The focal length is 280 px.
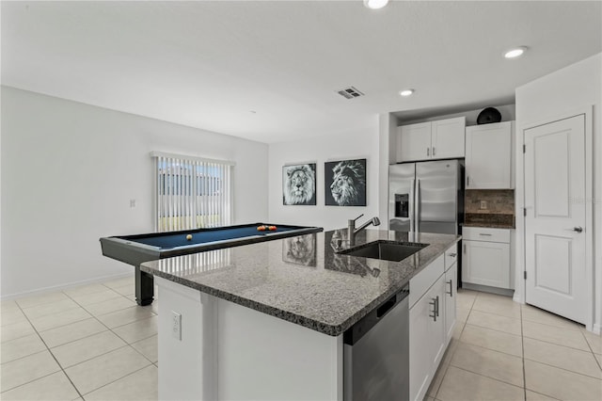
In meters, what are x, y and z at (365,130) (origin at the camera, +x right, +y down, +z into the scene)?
(1.22, -1.33, 5.30)

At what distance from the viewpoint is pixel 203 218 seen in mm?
5320

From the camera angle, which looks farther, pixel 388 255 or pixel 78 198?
pixel 78 198

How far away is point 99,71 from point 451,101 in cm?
420

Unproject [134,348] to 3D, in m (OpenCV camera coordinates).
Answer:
(-1.36, 1.21, 2.28)

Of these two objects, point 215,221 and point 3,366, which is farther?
point 215,221

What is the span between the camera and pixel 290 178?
6383 mm

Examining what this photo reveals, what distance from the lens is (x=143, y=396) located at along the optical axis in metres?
1.74

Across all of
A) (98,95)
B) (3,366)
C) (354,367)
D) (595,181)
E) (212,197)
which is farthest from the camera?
(212,197)

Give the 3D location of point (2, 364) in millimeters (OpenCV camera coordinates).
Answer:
(-2183, 1200, 2045)

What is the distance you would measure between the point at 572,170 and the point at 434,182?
4.50 ft

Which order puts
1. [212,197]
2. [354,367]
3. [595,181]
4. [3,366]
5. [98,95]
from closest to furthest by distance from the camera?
1. [354,367]
2. [3,366]
3. [595,181]
4. [98,95]
5. [212,197]

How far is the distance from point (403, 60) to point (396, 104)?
4.30ft

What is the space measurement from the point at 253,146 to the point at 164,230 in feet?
8.99

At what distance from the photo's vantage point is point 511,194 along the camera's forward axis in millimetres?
3990

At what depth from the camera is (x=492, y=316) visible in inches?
115

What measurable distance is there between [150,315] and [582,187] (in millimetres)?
4479

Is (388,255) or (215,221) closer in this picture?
(388,255)

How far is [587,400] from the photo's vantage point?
5.54ft

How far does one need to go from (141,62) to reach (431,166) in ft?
11.9

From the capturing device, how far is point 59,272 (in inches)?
145

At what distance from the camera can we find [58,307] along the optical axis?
123 inches

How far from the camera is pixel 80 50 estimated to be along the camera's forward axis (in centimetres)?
246
